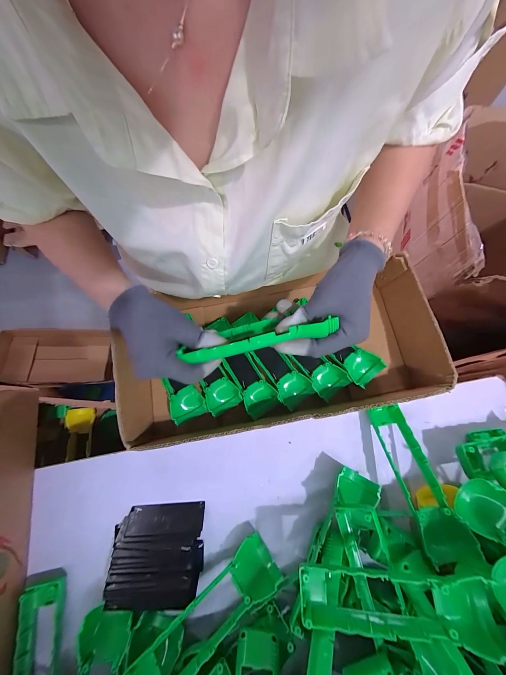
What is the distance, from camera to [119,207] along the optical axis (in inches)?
7.89

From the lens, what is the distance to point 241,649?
22.7 cm

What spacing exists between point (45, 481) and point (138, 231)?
33.9cm

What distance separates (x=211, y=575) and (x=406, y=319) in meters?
0.420

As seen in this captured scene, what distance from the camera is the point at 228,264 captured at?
235 mm

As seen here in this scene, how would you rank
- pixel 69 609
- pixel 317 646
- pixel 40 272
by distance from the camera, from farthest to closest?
1. pixel 40 272
2. pixel 69 609
3. pixel 317 646

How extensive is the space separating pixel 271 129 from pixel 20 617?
50.6 centimetres

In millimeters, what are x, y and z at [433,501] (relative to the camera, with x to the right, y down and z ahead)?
(219, 199, 283)

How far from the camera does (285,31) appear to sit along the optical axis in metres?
0.110

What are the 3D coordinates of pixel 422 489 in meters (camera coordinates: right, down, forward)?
(0.212, 0.190, 0.292)

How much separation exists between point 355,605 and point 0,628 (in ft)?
1.162

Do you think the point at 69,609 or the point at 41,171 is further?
the point at 69,609

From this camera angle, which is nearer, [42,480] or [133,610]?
[133,610]

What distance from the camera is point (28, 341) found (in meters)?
0.952

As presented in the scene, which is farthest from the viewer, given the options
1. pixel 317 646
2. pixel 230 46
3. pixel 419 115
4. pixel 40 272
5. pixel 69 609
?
pixel 40 272

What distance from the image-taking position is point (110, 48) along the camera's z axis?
130 mm

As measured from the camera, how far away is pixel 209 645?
0.751ft

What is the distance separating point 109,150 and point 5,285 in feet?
4.599

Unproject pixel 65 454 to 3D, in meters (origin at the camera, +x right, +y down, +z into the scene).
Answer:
(-0.341, 0.214, 0.426)

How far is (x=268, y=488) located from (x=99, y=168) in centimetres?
37.7

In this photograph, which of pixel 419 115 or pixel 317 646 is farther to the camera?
pixel 419 115

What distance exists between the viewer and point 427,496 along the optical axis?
11.34 inches

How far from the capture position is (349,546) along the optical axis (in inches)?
9.76
